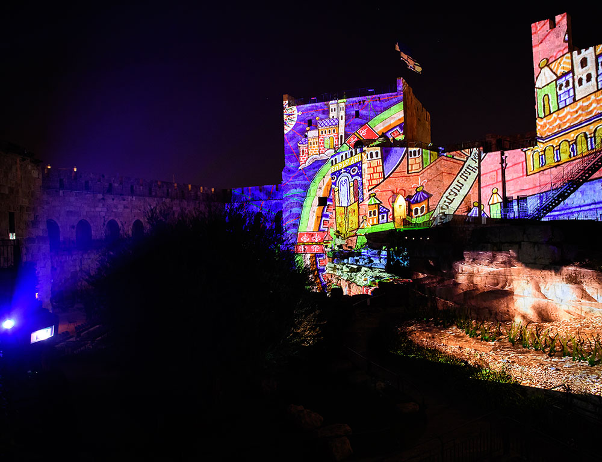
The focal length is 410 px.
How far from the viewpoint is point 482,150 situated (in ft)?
93.8

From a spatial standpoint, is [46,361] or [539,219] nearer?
[46,361]

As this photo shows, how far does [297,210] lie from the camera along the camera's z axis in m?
42.5

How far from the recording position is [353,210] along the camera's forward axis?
37438 mm

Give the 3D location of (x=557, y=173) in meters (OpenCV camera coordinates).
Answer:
(14.04, -3.15, 22.56)

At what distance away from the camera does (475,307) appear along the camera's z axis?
16469mm

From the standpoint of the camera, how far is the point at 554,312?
13.8 m

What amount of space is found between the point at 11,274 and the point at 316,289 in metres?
12.1

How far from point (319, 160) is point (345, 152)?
11.1ft

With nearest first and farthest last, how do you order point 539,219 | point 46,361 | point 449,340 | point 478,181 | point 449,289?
point 46,361
point 449,340
point 449,289
point 539,219
point 478,181

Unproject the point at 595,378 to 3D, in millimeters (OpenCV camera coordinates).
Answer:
(7485, 3746, 10477)

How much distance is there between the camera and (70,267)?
89.3 feet

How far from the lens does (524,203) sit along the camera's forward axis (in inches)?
982

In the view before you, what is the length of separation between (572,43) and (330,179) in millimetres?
22321

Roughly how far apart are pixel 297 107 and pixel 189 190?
1456 centimetres

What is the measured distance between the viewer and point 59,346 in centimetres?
1520

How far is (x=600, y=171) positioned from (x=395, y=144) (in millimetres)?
17469

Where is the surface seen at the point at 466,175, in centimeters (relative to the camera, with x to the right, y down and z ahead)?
(1196, -401, 2967)

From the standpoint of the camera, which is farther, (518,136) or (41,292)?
(518,136)

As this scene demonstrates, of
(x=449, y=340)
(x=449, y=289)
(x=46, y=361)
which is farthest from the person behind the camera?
(x=449, y=289)

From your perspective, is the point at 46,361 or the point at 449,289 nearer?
the point at 46,361

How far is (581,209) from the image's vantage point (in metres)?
20.3

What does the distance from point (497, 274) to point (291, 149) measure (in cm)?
3097
